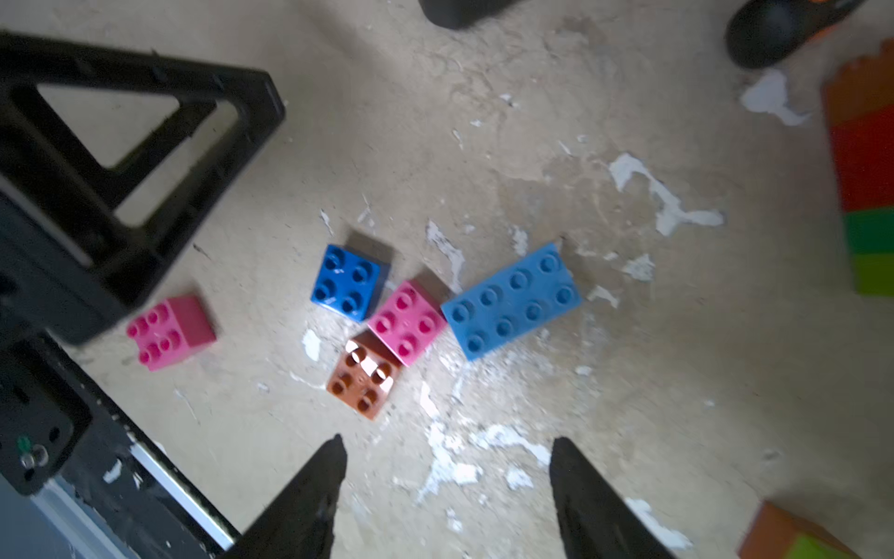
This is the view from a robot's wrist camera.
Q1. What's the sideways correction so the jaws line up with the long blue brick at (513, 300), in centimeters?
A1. 3.3 centimeters right, roughly.

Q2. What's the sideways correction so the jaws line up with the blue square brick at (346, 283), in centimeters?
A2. 5.4 centimeters left, roughly.

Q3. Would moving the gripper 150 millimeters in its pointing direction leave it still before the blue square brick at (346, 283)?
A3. nope

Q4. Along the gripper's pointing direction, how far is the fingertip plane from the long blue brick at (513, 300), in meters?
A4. Approximately 0.074 meters.

